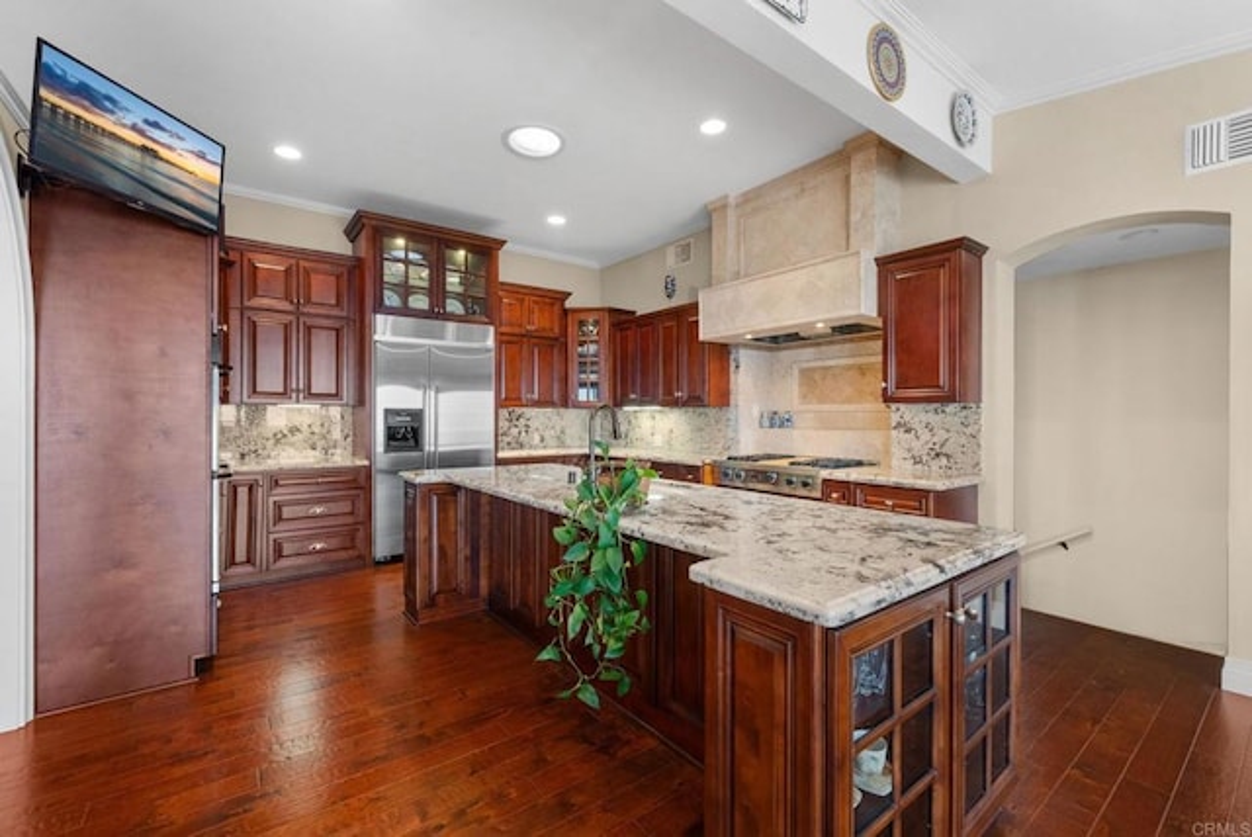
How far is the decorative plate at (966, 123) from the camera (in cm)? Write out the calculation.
Opposite edges: (963, 91), (966, 148)
Actual size ~ 31.4 cm
Apparent size = sqrt((966 - 963)**2 + (148 - 91)**2) = 57 px
Focal length ~ 550 px
Depth = focal length * actual size / apparent size = 550 * 31.4 / 57 = 303.0 cm
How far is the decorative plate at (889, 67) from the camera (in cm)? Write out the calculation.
Opposite edges: (882, 22), (892, 103)
Actual size ~ 36.5 cm
Apparent size = sqrt((892 - 882)**2 + (103 - 22)**2) = 82 px
Depth = focal length * actual size / apparent size = 550 * 36.5 / 82 = 244.8 cm
